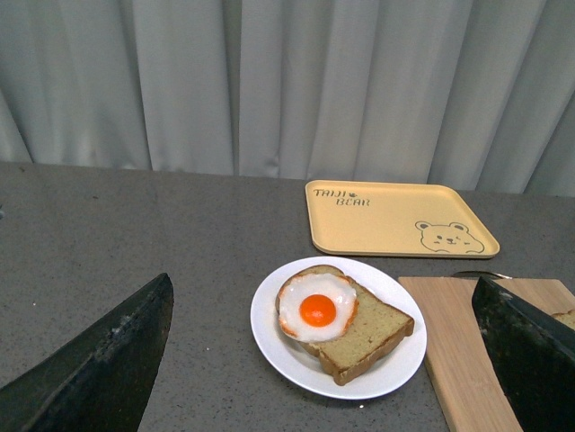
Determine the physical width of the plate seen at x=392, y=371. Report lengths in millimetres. approx. 195 millimetres
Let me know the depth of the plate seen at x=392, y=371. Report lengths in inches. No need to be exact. approx. 14 inches
